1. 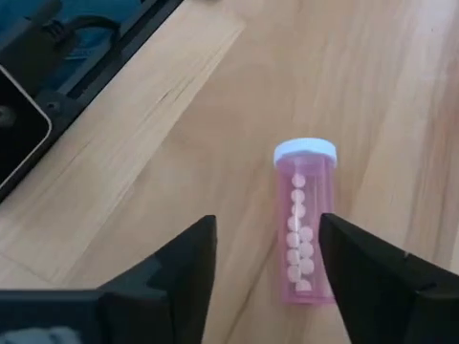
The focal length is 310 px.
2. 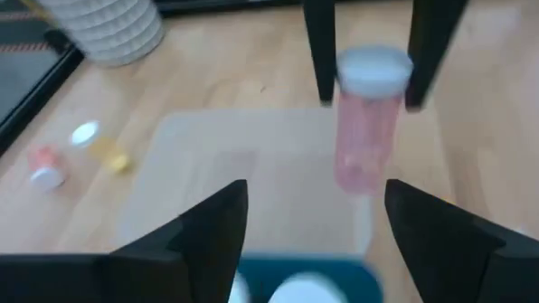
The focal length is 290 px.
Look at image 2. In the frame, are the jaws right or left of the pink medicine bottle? left
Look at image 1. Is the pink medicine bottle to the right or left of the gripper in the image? right
